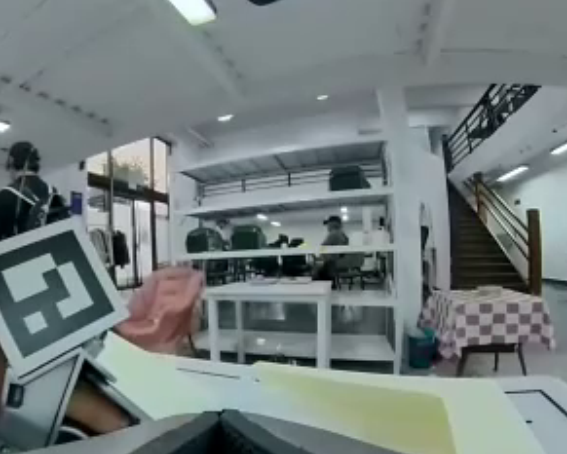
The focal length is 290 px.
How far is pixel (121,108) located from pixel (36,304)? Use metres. 3.82 m
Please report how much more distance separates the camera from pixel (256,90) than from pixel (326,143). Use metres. 0.71 m
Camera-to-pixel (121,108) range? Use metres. 3.13 m
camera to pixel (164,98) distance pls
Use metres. 3.13 m
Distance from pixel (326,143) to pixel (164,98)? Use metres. 2.01 m
